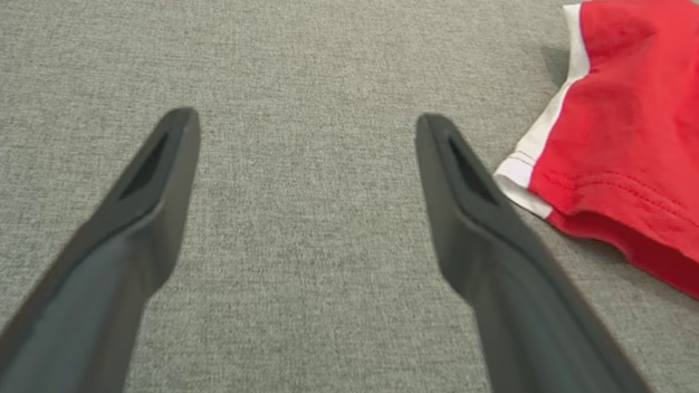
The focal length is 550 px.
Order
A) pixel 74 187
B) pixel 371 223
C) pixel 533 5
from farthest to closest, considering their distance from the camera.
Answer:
pixel 533 5 → pixel 371 223 → pixel 74 187

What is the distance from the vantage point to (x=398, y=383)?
0.594 feet

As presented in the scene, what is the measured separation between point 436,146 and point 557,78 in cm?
22.2

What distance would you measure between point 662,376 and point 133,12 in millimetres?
257

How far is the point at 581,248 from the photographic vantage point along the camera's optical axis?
0.743ft

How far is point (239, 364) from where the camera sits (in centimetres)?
16.9

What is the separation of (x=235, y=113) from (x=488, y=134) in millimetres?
113

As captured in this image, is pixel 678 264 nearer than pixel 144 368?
No

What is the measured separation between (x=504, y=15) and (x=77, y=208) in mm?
260

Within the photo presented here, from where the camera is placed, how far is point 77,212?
0.581 feet

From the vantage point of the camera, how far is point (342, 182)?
0.699 ft

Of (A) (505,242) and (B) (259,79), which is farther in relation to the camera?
(B) (259,79)

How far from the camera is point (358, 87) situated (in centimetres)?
24.6

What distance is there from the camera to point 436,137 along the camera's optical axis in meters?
0.098

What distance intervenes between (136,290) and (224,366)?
99 millimetres

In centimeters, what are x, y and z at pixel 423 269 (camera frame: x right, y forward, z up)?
(2.6, 20.3, -2.5)

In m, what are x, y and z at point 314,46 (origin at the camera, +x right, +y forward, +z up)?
(-0.016, 0.257, 0.073)

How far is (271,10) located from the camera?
26.7 centimetres

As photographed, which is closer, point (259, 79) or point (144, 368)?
point (144, 368)

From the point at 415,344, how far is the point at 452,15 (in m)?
0.195

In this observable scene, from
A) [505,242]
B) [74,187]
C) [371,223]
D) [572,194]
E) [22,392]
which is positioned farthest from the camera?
[572,194]

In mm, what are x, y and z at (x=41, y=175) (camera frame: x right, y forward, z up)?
(-106, 180, 6)

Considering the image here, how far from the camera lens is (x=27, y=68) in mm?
204
